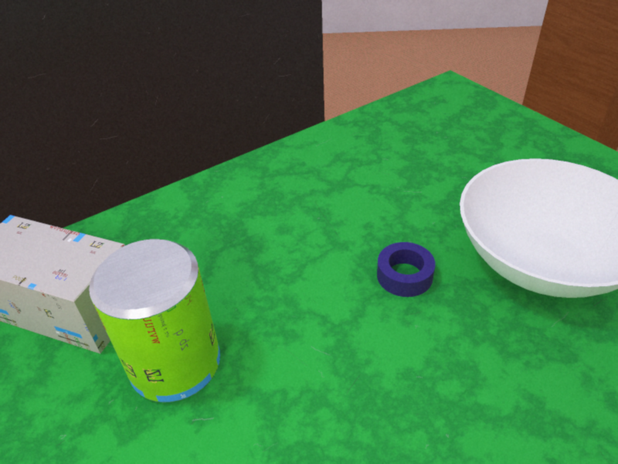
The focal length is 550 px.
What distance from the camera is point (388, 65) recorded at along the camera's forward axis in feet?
8.57

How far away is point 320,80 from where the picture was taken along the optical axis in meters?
1.13

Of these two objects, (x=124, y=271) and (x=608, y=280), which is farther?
(x=608, y=280)

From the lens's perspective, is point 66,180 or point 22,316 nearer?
point 22,316

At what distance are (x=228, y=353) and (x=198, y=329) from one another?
0.07m

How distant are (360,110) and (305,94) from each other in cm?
41.6

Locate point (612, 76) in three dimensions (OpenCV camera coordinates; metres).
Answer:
(0.897, -0.461, 1.619)

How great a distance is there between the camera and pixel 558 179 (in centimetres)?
54.4

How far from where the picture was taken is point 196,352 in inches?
15.74

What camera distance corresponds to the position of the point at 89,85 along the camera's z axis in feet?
2.82

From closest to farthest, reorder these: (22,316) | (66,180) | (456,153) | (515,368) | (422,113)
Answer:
1. (515,368)
2. (22,316)
3. (456,153)
4. (422,113)
5. (66,180)

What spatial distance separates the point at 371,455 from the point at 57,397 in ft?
0.81

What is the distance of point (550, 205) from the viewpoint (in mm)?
548

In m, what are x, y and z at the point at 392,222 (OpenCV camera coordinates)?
(0.086, -0.010, 0.567)

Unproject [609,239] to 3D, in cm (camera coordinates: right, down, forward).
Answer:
(28.1, 0.7, 51.1)

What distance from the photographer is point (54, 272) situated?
0.44 meters

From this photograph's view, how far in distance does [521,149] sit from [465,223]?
230 mm

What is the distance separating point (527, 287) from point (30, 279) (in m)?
0.40

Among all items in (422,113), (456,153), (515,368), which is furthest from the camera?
(422,113)

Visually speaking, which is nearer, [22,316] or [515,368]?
[515,368]

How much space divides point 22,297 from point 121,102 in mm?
541

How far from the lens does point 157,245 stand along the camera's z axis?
1.293ft

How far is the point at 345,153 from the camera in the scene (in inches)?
26.06
